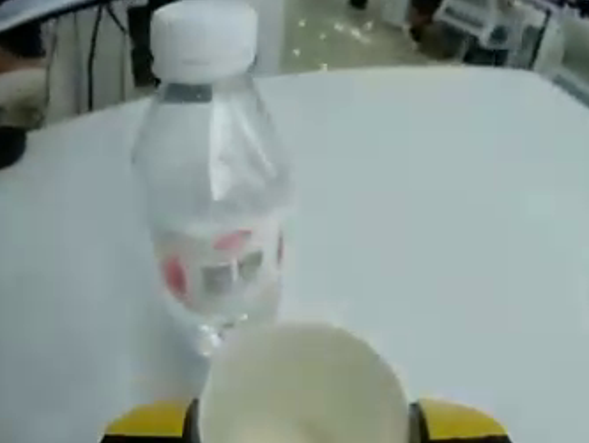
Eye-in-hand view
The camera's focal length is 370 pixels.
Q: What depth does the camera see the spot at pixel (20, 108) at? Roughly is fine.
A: 105 cm
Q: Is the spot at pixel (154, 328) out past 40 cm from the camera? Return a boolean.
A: false
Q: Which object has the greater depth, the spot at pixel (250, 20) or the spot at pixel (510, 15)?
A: the spot at pixel (510, 15)
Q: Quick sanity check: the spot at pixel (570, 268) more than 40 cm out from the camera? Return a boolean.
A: false
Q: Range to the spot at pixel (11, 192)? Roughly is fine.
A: 29 cm
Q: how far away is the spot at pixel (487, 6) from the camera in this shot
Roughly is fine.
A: 214 cm
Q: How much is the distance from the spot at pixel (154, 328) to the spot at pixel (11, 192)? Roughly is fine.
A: 22 cm
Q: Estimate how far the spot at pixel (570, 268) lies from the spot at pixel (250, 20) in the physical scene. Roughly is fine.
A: 34 cm
